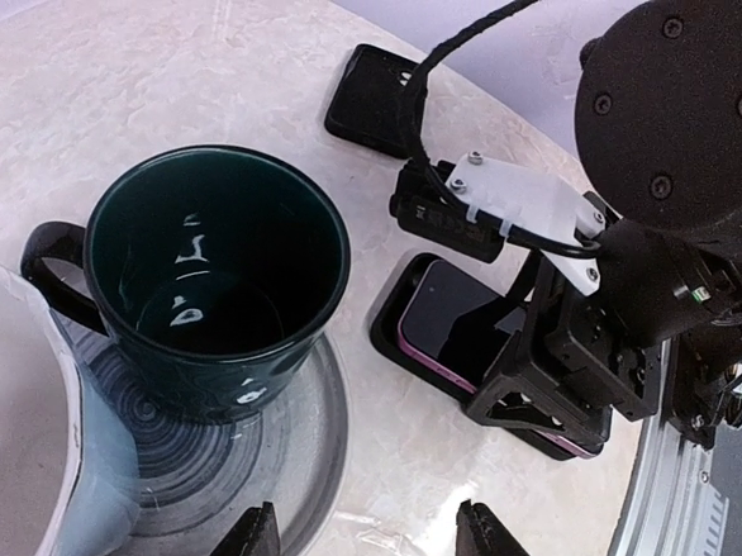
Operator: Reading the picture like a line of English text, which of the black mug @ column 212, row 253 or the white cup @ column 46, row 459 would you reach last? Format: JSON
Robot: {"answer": "the black mug"}
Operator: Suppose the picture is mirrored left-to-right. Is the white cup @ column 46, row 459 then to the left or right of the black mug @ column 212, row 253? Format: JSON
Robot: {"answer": "right"}
